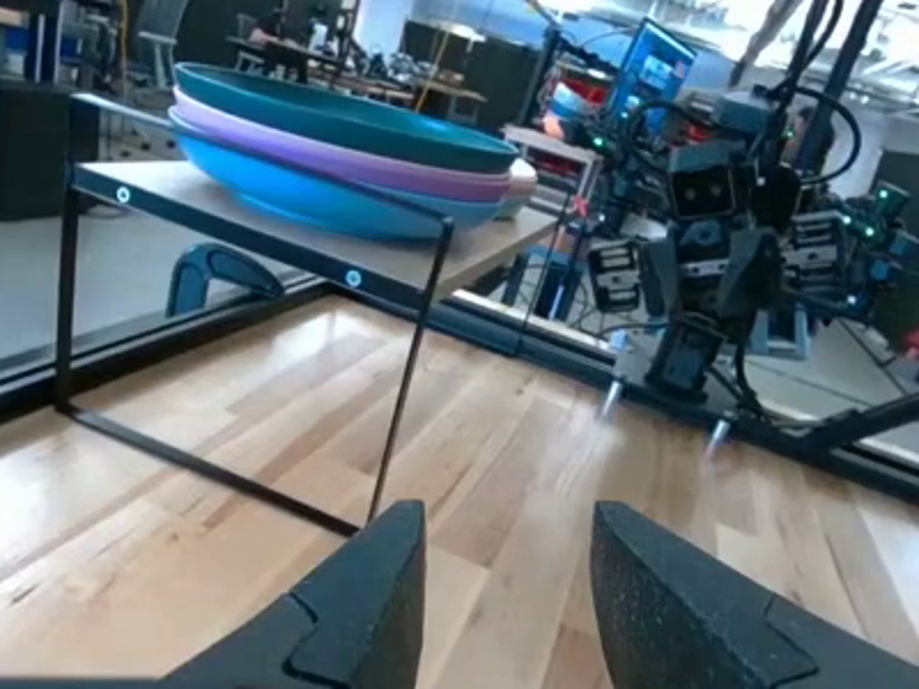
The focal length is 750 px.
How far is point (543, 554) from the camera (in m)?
0.44
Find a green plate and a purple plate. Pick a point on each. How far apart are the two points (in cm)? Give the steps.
Green plate: at (341, 122), depth ≈ 34.2 cm
Purple plate: at (371, 168), depth ≈ 35.3 cm
Offset in the image plane ≈ 2.2 cm
Depth offset = 35.3 - 34.2 = 1.1 cm
Distance = √(offset in the image plane² + depth offset²) = √(2.2² + 1.1²) = 2.5 cm
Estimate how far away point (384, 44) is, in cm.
393.0
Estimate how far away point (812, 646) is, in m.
0.07
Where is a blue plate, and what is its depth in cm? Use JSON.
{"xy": [299, 196], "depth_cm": 35.9}
